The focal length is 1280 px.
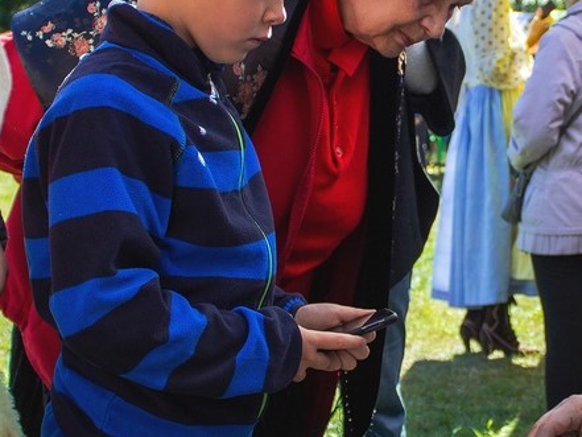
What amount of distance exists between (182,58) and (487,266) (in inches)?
178

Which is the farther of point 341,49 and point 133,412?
point 341,49

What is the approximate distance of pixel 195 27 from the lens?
2283 millimetres

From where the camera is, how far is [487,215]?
654cm

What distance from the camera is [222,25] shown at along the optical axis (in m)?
2.27

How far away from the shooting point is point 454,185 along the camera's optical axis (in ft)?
22.0

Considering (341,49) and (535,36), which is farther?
(535,36)

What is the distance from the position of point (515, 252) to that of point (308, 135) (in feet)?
13.9

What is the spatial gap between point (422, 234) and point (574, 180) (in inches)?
78.7

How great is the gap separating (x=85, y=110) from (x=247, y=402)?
57 cm

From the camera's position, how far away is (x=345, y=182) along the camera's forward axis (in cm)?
291

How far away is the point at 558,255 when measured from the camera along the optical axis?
506 cm

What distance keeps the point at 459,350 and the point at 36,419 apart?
459 cm

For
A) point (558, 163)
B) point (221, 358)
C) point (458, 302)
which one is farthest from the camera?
point (458, 302)

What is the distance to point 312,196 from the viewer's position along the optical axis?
2860 millimetres

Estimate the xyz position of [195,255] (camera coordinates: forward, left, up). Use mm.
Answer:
(2188, 156, -61)

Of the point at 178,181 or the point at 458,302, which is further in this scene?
the point at 458,302

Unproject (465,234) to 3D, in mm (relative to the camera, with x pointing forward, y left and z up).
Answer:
(6642, -912, -84)

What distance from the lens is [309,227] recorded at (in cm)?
293

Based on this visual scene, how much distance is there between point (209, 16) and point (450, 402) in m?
4.16

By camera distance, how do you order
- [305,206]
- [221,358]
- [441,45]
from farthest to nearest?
[441,45] → [305,206] → [221,358]

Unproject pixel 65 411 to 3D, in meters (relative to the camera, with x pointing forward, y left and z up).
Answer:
(2.25, 0.38, -0.33)

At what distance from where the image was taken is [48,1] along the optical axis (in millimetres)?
2842
